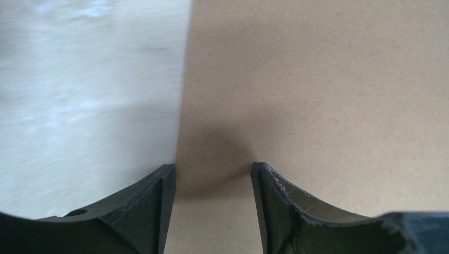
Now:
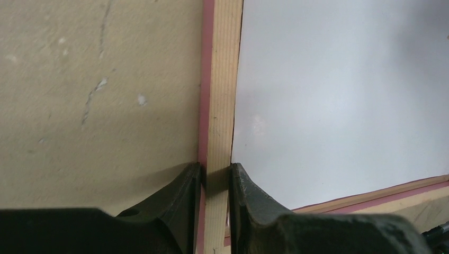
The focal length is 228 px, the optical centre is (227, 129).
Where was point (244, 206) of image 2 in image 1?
on the gripper
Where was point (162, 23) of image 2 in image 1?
hidden
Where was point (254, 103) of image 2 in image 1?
hidden
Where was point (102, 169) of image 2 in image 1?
out of view
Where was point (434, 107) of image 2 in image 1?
out of view
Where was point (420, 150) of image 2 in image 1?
out of view
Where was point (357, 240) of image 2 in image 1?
on the gripper
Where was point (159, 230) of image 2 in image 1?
on the gripper
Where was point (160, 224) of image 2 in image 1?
on the gripper
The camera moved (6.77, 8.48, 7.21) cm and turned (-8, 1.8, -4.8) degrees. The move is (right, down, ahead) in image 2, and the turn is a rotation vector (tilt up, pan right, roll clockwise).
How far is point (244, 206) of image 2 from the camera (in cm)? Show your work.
Match in image 1: it moves with the camera, so can't triangulate
Depth ≈ 8.0 cm
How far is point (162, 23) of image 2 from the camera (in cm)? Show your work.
Match in image 1: hidden, so can't triangulate
Depth ≈ 11.8 cm
